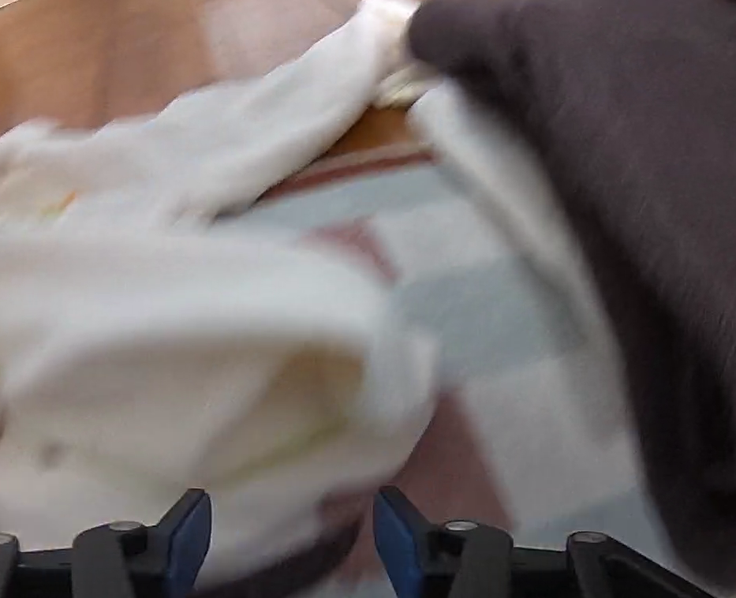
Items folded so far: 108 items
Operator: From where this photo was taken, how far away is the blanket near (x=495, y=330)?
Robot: 26.5 cm from the camera.
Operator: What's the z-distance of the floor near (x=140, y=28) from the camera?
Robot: 66.8 cm from the camera.
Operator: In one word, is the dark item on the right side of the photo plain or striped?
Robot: Plain
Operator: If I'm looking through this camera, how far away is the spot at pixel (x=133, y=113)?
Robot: About 48.1 cm from the camera.
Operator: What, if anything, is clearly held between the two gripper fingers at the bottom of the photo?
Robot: Nothing is clearly held between the gripper fingers, which appear to be open.
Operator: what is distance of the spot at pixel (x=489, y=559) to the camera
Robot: It's roughly 8.2 cm from the lens.
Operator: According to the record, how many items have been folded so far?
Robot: 108 items
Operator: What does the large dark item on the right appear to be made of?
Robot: Soft fabric
